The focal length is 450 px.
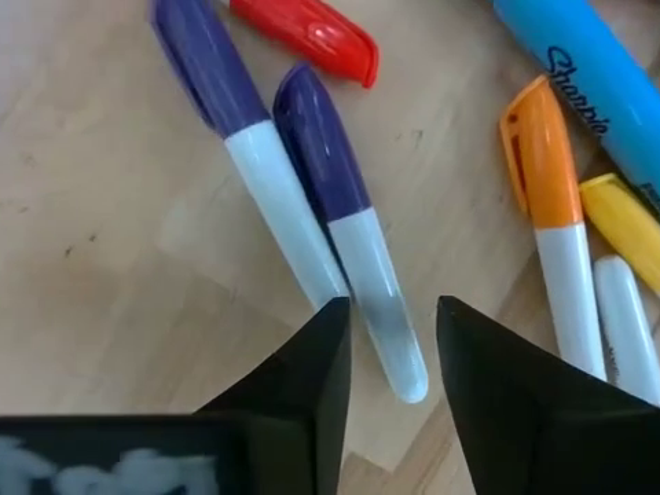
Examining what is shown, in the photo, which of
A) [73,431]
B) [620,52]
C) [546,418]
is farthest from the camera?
[620,52]

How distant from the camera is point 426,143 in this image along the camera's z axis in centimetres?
11.5

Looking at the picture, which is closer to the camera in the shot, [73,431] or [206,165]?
[73,431]

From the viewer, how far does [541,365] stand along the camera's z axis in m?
0.071

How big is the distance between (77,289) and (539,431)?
0.105 metres

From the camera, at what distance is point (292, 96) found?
0.107 meters

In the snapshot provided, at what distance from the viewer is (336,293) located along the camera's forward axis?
11.0 cm

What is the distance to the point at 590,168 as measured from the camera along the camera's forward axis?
117mm

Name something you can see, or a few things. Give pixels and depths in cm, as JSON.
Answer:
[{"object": "fat light-blue marker", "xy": [630, 135], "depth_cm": 10.5}, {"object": "purple-capped white marker", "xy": [345, 227], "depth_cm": 10.9}, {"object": "loose red cap", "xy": [305, 36], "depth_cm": 10.7}, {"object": "orange-capped white marker", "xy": [552, 217], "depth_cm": 10.9}]

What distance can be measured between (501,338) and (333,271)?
43 millimetres

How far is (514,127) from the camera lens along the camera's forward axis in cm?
11.0

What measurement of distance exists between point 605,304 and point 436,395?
52 mm

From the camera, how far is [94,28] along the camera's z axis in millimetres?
109

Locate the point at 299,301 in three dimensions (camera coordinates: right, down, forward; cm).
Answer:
(-0.8, 1.4, 11.5)

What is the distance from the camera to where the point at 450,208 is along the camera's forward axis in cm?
11.6

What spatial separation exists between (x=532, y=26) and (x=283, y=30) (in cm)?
6.0

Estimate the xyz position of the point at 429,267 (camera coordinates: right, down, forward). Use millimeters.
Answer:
(26, 5, 117)
